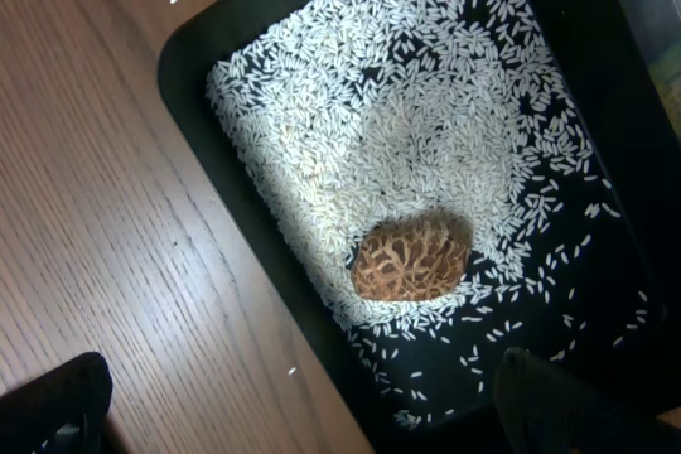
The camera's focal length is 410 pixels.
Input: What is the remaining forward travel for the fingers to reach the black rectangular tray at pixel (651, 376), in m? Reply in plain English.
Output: The axial distance from the jaws to the black rectangular tray at pixel (651, 376) is 0.094 m.
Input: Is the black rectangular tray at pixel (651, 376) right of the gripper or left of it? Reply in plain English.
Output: Relative to the end effector, the black rectangular tray at pixel (651, 376) falls on the right.
